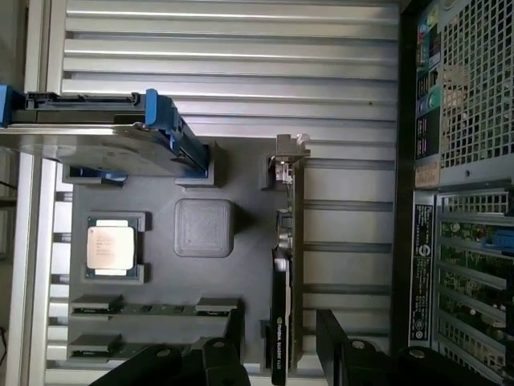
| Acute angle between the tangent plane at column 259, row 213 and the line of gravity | 89° |
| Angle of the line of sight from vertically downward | 3° |
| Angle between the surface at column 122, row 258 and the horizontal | 1° |
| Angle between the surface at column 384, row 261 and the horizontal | 0° |
